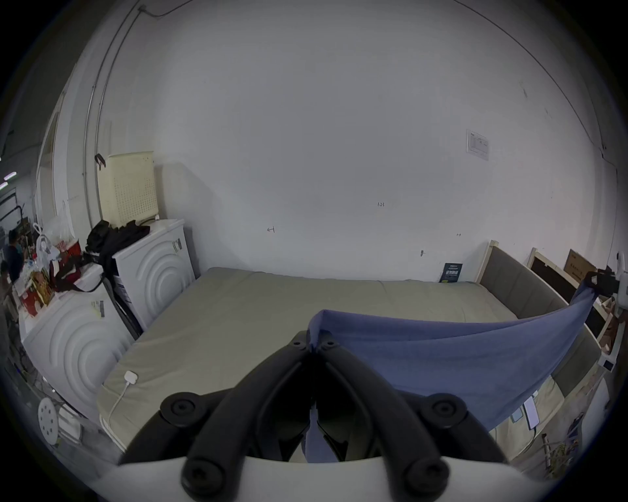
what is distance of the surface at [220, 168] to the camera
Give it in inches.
Close to 39.4 inches.
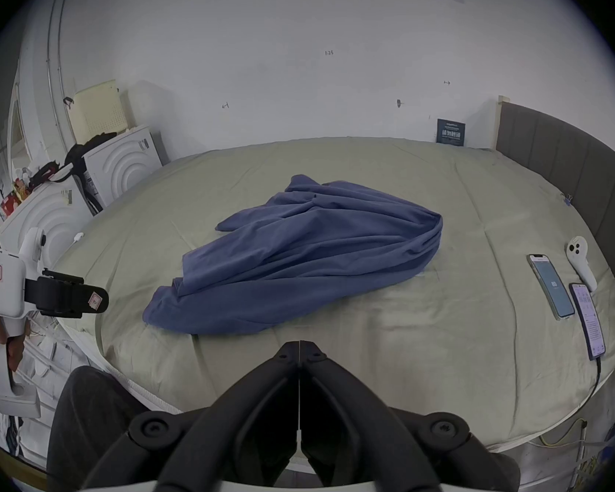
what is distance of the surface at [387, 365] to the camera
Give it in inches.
Close to 7.2 inches.
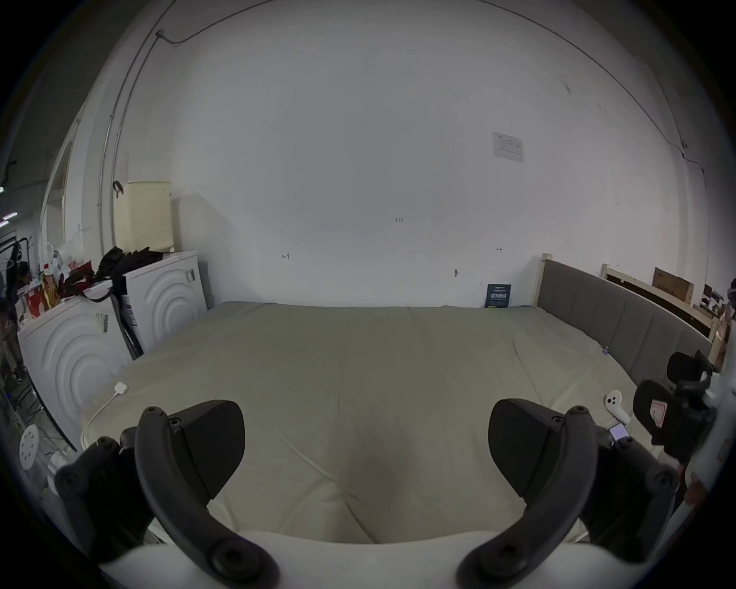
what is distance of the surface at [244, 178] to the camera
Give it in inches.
Close to 41.9 inches.
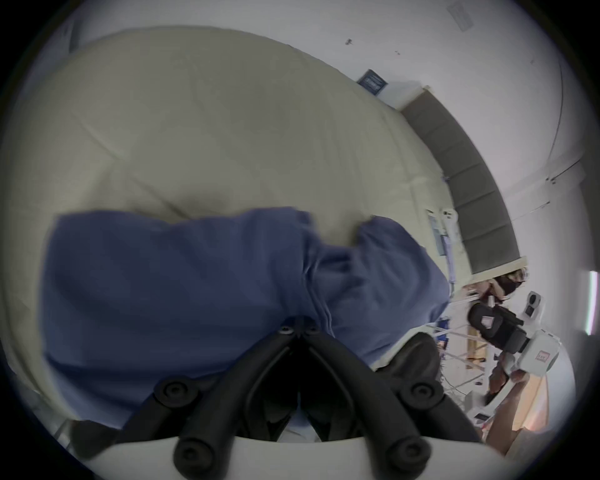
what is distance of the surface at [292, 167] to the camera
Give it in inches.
Close to 7.7 inches.
